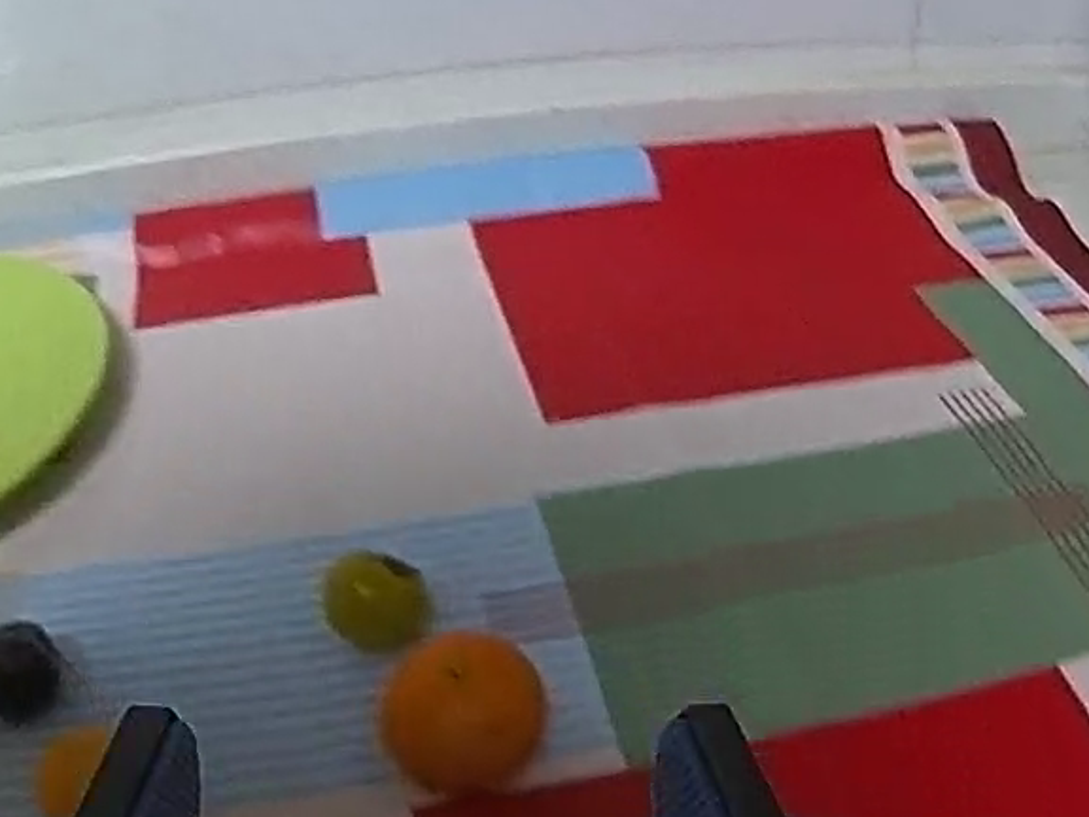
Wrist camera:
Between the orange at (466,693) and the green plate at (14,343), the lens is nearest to the orange.
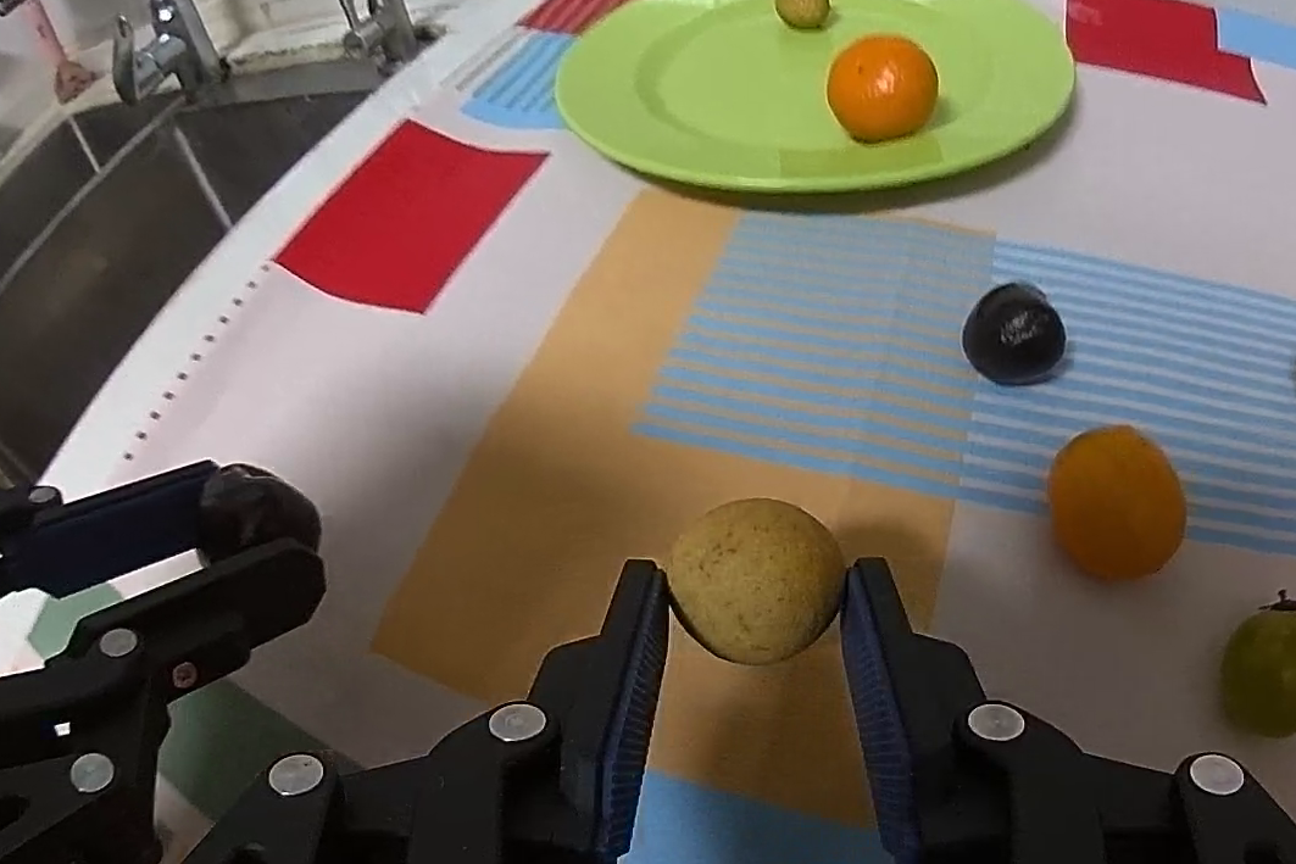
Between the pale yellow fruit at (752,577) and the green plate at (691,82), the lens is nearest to the pale yellow fruit.
